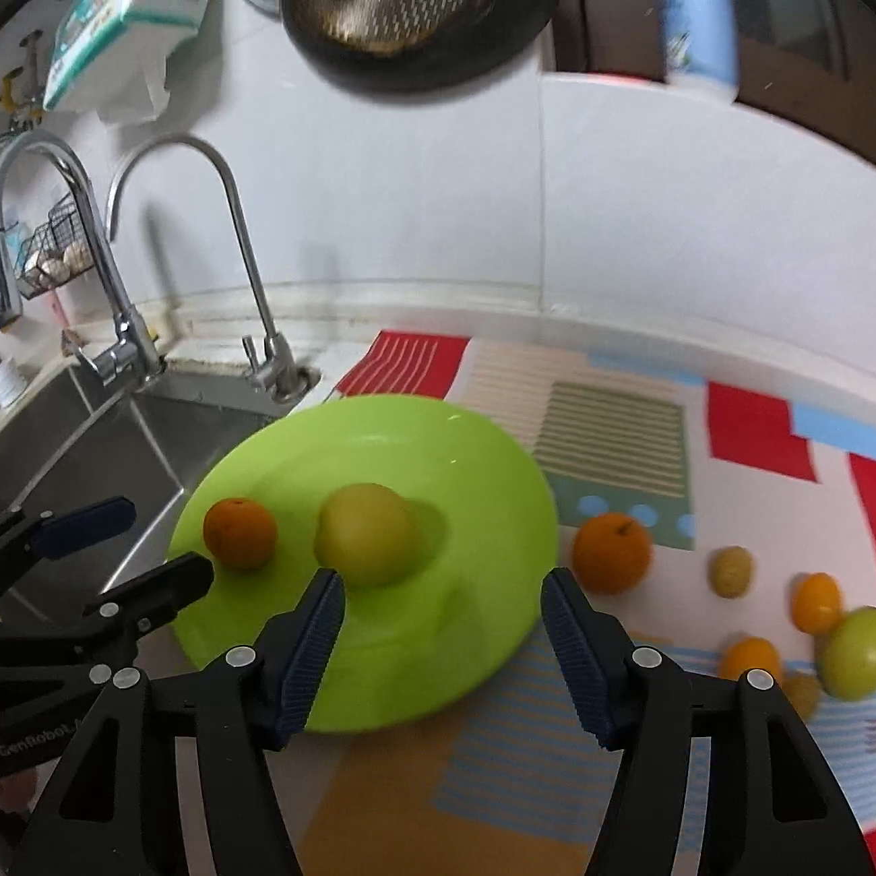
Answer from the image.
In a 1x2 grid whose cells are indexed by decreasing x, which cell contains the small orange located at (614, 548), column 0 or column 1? column 0
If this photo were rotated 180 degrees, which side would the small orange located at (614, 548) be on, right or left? left
